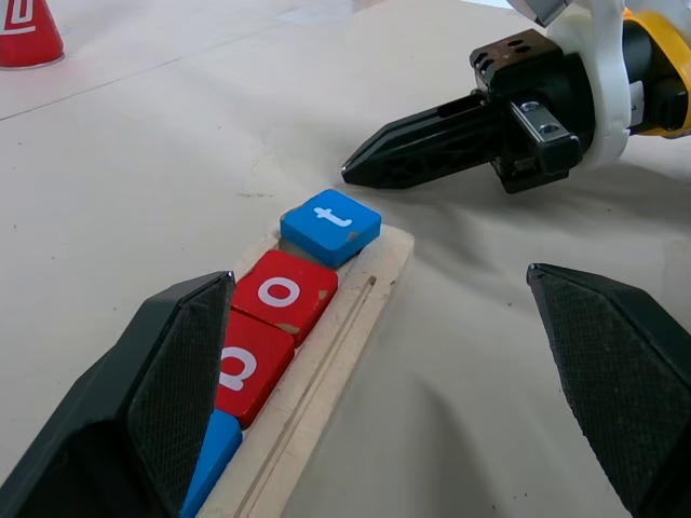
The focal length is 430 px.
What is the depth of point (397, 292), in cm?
17.2
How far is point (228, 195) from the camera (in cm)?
21.4
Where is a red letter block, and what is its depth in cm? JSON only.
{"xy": [286, 291], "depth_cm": 15.7}
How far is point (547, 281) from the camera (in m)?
0.096
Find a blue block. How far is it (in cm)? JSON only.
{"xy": [332, 227], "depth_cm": 17.7}
